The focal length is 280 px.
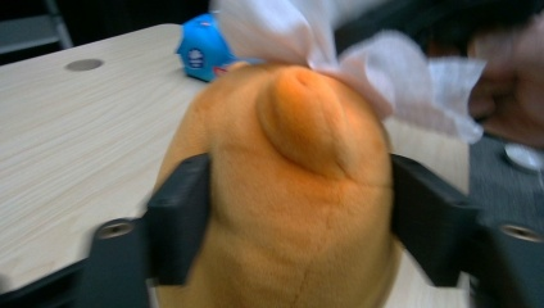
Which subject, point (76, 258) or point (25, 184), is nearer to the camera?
point (76, 258)

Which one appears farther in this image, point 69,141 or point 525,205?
point 525,205

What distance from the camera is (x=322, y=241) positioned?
75mm

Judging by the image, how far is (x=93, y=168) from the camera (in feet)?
0.805

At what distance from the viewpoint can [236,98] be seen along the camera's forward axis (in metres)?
0.090

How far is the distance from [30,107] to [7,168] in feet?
0.372

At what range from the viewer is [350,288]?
0.078 m

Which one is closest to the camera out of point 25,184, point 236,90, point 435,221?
point 435,221

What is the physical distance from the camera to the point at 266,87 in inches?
3.23

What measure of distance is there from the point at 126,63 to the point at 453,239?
1.567ft

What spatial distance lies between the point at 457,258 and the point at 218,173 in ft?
0.223

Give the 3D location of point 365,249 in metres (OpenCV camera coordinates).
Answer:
(0.026, 0.027, 0.078)

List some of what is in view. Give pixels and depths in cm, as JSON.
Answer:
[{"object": "toy", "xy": [289, 193], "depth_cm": 7.9}]

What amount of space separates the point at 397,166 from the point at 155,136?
255 mm

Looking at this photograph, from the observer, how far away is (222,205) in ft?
0.275

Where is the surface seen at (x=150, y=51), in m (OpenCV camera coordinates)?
(-0.206, -0.174, 0.471)

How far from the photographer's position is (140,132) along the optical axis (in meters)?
0.290

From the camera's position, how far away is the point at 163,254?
0.220ft
